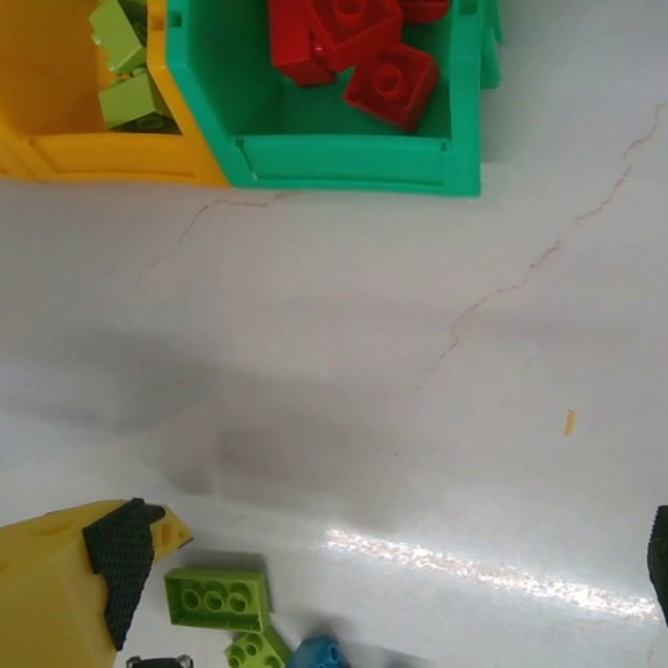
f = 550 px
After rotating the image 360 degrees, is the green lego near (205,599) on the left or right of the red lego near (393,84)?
left
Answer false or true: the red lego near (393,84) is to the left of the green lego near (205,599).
false
